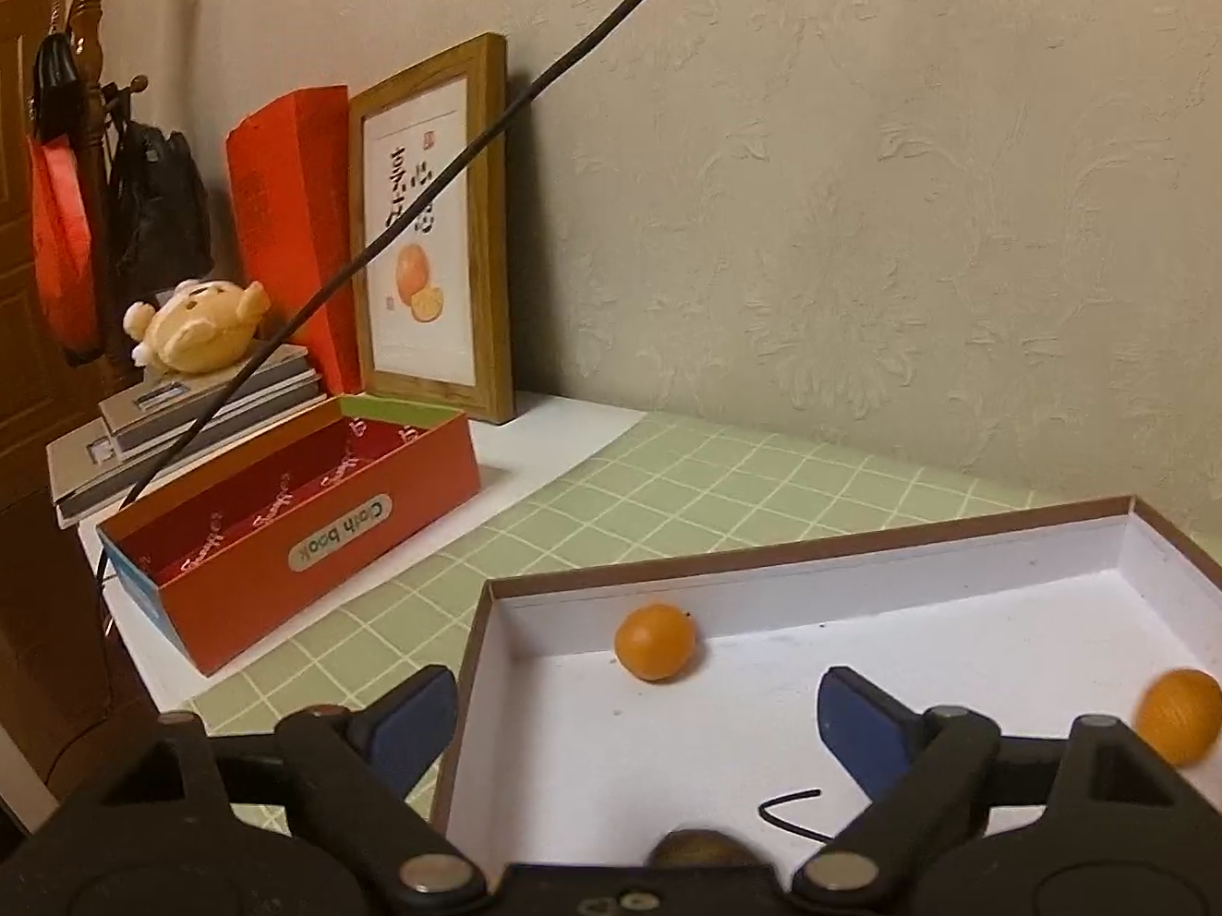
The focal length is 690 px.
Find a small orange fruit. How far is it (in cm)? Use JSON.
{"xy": [655, 643], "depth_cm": 26.8}
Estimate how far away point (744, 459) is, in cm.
44.2
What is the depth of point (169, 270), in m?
0.872
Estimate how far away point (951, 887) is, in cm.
5.4
